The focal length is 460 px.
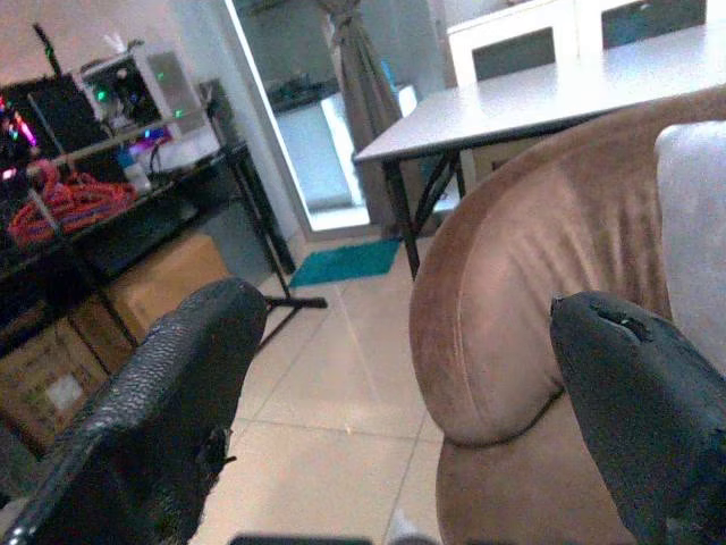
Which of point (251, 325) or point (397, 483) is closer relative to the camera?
point (251, 325)

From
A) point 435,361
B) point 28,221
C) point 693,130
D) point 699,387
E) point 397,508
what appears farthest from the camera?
point 28,221

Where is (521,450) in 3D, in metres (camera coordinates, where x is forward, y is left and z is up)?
(0.637, -0.209, -0.246)

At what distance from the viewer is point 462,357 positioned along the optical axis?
64.8 cm

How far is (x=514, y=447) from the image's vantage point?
644mm

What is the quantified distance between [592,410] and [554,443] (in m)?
0.620

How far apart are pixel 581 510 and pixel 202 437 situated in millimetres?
598

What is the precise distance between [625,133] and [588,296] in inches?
28.40

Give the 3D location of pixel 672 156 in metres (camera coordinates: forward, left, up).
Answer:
(0.395, -0.260, 0.101)

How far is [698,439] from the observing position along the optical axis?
0.061 m

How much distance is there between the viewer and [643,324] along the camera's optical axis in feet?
0.251

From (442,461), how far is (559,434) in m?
0.169

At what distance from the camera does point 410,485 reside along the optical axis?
1077 mm

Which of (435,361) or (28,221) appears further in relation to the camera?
(28,221)

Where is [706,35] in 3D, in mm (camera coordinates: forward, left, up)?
(1024, -748, 529)

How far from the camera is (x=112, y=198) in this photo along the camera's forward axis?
1269mm

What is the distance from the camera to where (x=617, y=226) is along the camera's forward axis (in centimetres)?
67.7

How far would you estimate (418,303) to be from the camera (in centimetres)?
67.3

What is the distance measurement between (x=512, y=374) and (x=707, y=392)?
65.3 cm

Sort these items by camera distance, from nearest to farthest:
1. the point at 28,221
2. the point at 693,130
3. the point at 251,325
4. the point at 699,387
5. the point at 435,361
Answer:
the point at 699,387 → the point at 251,325 → the point at 693,130 → the point at 435,361 → the point at 28,221

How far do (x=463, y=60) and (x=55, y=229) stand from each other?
4.122 feet

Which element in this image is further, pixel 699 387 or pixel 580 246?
pixel 580 246

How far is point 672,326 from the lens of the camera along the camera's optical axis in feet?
0.251
